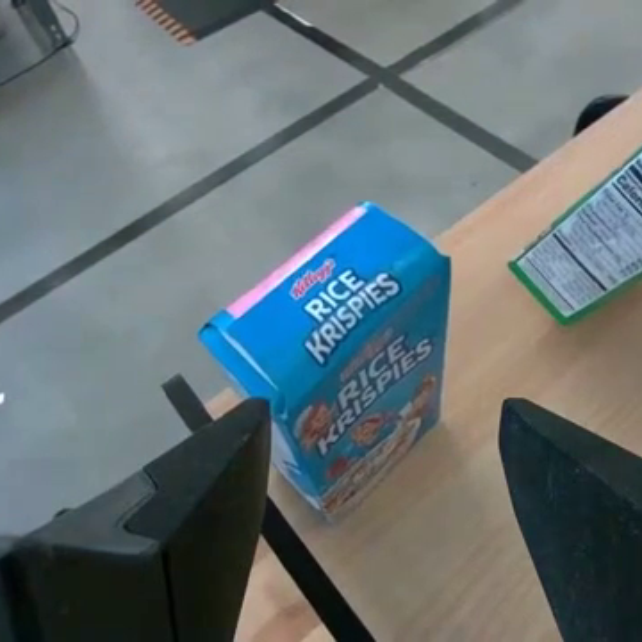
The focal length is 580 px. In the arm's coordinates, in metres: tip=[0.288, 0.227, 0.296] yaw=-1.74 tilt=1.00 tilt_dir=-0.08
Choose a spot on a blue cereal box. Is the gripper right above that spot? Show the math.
Blue cereal box: pixel (330, 362)
Where the gripper would land: (423, 603)
Gap right in the image ≈ -0.018 m
Gap up in the image ≈ 0.041 m
Image right, in the arm's axes = (cos(yaw), sin(yaw)) = (cos(-1.74), sin(-1.74)) = (-0.168, -0.986)
Image up, in the arm's axes = (-sin(yaw), cos(yaw)) = (0.986, -0.168)
Move = gap right × image right + gap up × image up = -0.018 × (-0.168, -0.986) + 0.041 × (0.986, -0.168) = (0.043, 0.011) m
New position = tip + move = (0.288, 0.227) + (0.043, 0.011) = (0.331, 0.238) m
Length of the move = √(0.043² + 0.011²) = 0.044 m
Lined up (within 0.02 m)? 0.044 ≥ 0.02, so no
